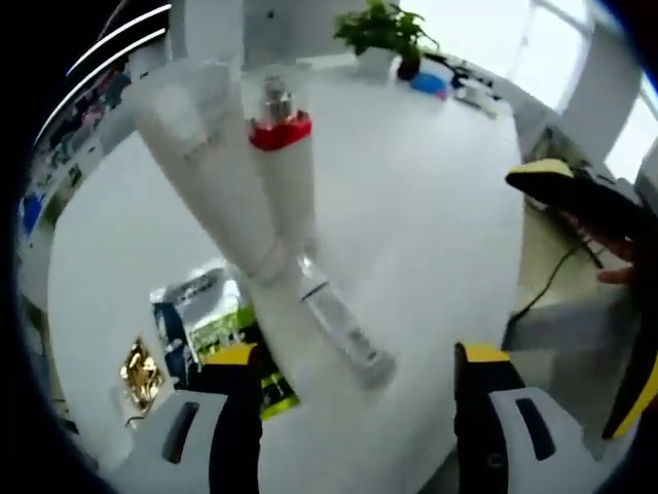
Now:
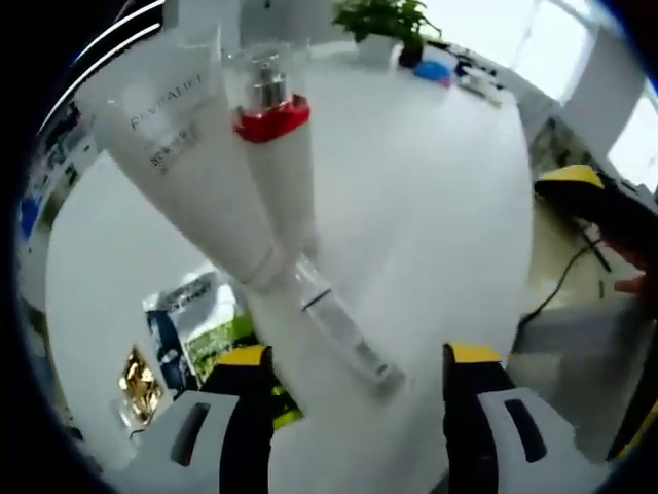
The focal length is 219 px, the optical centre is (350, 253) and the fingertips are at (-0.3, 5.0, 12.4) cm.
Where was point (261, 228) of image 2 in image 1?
[266, 227]
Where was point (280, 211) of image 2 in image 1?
[283, 211]
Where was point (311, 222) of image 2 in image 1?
[311, 222]
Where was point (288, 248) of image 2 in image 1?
[290, 247]
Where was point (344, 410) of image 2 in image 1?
[338, 397]
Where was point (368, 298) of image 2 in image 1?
[364, 293]
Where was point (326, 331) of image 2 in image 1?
[323, 321]
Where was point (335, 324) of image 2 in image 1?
[332, 314]
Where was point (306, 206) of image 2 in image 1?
[308, 207]
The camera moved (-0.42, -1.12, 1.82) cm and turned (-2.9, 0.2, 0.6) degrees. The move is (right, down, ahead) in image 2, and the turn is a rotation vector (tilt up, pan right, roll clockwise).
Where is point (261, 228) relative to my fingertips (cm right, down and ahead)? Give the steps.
Match in image 1: (266, 227)
Lens distortion: too large to triangulate
Depth by eye: about 13.4 cm
Right of the camera: about -5.8 cm
Down from the camera: about -1.6 cm
Offset = (right, down, depth) - fingertips = (-5.8, -1.6, 13.4) - (-0.3, 5.0, 12.4) = (-5.5, -6.6, 1.0) cm
Between the fingers? no
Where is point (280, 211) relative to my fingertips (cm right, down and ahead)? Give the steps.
Match in image 1: (283, 211)
Lens distortion: small
Corrected for the turn = (283, 211) rotated by (2.9, -0.2, -0.6) degrees = (281, 200)
Shift in y = 200 - 211 = -11 px
Pixels from centre = 200 - 253 = -53 px
Depth = (focal length * move down - pixels from centre * move ahead) / shift = (219 * (-1.12) - (-53) * 1.82) / (-11) = (-245.28 - (-96.46)) / (-11) = -148.82 / (-11) = 13.5 cm
Right of the camera: about -4.6 cm
Down from the camera: about -2.7 cm
Offset = (right, down, depth) - fingertips = (-4.6, -2.7, 13.5) - (-0.3, 5.0, 12.4) = (-4.3, -7.7, 1.1) cm
Between the fingers? no
